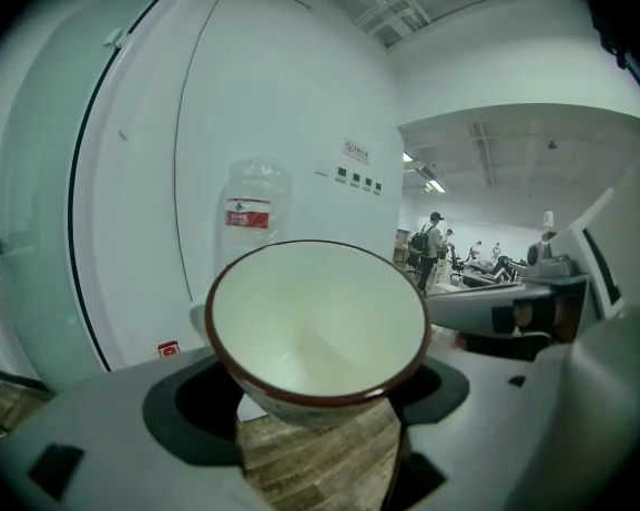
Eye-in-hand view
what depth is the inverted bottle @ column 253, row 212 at About 0.548 meters
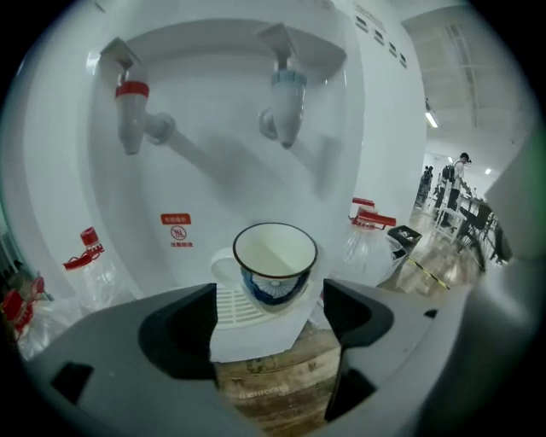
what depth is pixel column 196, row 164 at About 0.105 meters
